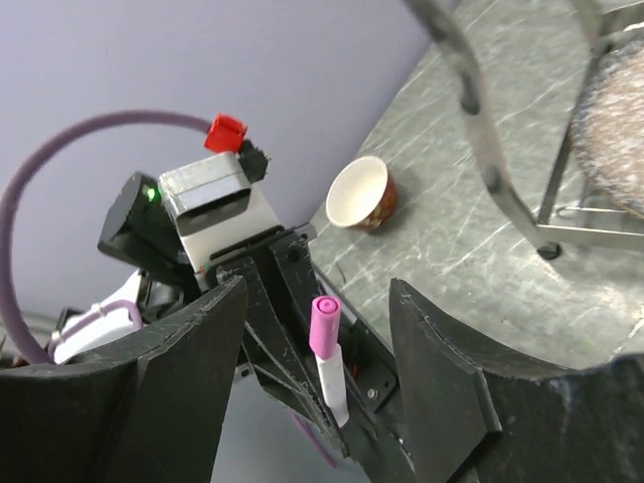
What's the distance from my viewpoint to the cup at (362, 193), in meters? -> 0.625 m
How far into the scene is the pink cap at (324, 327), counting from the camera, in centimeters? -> 16.6 cm
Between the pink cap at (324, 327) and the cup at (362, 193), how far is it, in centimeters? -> 47.5 cm
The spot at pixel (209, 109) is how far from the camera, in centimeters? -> 61.4 cm
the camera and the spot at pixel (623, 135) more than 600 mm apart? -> No
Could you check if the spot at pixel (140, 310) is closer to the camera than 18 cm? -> No
